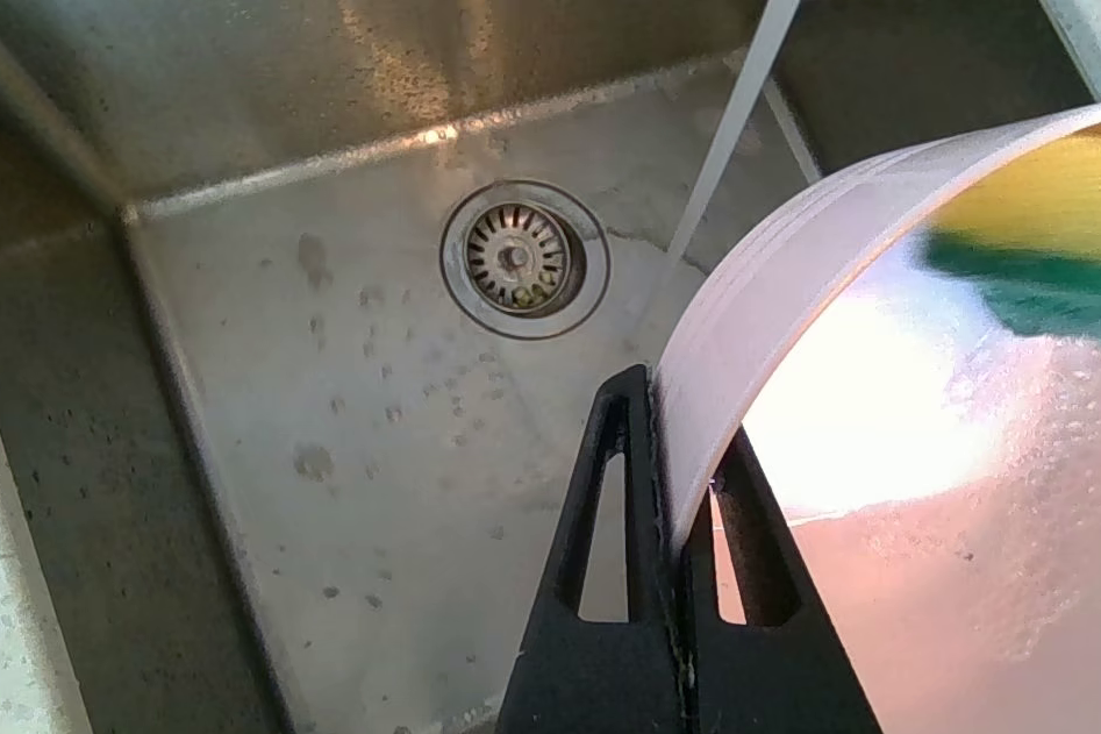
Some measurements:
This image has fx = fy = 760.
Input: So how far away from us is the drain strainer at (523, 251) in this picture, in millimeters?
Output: I'd estimate 519mm.
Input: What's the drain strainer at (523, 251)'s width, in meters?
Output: It measures about 0.113m.
